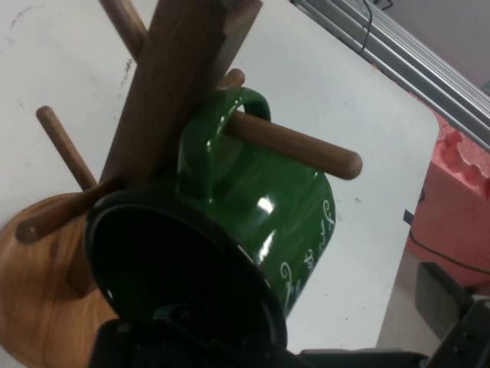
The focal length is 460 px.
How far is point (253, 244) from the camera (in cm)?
15.5
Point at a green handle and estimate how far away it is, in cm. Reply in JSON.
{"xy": [200, 149], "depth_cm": 15.3}
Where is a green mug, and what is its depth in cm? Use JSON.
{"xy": [235, 226], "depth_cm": 15.6}
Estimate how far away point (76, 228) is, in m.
0.397
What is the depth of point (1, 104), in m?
0.434
